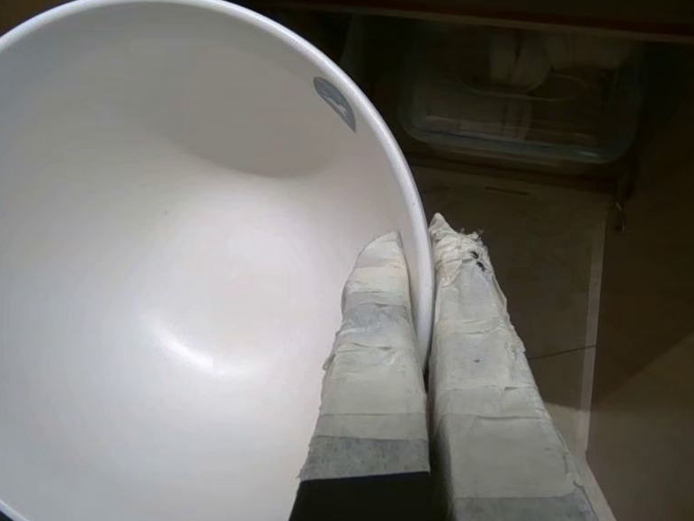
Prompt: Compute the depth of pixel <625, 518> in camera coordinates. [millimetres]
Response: 659

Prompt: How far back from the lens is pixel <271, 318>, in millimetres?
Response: 168

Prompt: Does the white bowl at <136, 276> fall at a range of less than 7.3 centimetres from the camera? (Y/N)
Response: N

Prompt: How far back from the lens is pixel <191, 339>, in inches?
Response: 6.7

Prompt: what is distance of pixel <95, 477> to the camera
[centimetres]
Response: 14.0

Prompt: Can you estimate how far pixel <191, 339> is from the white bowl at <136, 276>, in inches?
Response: 0.9

